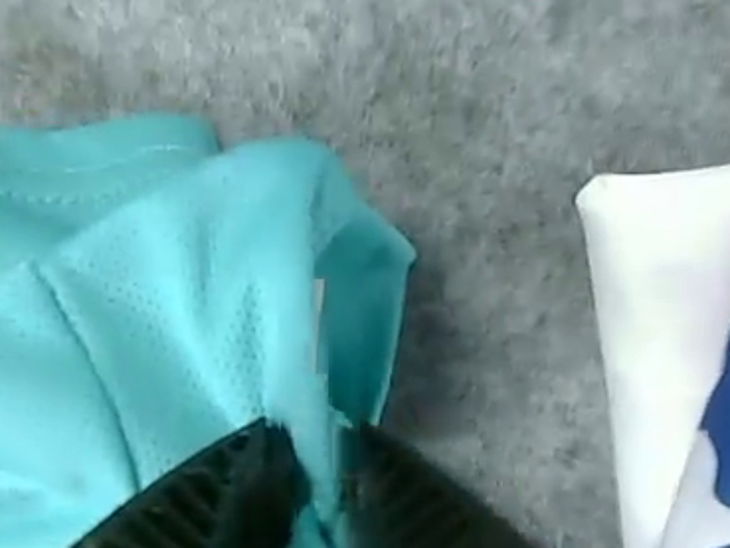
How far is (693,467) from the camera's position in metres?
0.130

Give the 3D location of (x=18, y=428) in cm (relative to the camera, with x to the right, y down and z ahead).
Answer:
(-5.3, 2.4, 13.6)

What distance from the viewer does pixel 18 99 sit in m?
0.166

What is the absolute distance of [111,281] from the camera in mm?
137

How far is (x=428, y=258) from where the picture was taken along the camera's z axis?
0.166m

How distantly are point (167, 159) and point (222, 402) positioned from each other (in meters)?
0.044

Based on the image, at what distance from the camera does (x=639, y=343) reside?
150 mm

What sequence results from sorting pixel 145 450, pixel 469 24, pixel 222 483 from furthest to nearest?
pixel 469 24 > pixel 145 450 > pixel 222 483

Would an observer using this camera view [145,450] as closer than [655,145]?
Yes

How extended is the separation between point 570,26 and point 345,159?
0.146ft

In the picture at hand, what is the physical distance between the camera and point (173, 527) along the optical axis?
10.6cm

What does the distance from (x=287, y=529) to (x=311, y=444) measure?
0.013 m

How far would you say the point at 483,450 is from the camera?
171 millimetres

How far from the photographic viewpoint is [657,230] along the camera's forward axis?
0.479 feet

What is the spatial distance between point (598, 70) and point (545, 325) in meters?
0.046

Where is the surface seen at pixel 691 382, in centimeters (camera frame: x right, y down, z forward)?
(5.2, 1.8, 14.5)

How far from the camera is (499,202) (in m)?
0.163

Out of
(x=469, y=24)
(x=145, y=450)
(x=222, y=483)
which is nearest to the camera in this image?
(x=222, y=483)

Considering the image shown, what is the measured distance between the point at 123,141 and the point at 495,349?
0.251 feet

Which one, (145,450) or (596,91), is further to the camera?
(596,91)

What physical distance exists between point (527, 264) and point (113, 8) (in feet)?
0.284

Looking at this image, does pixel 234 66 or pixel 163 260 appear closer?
pixel 163 260

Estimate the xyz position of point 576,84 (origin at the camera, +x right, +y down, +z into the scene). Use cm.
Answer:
(3.7, -3.3, 15.9)
